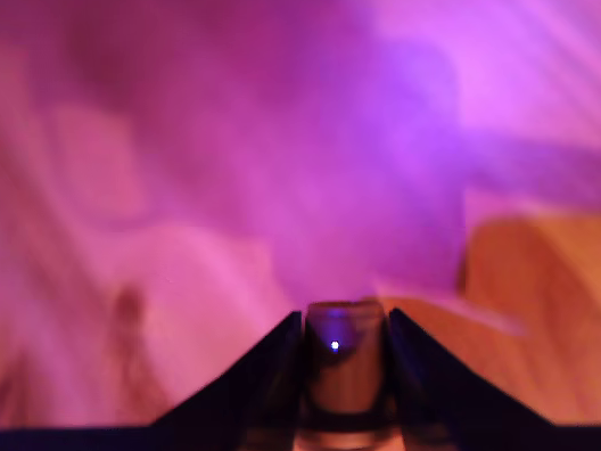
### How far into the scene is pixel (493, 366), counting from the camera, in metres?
Around 0.146 m.

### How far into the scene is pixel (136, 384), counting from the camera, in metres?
Around 0.203 m.

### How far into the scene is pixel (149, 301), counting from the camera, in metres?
Around 0.195 m.

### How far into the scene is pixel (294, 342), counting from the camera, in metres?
Around 0.109 m.

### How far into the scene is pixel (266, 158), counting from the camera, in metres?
Around 0.168 m.

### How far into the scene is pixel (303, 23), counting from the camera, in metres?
Around 0.156 m.

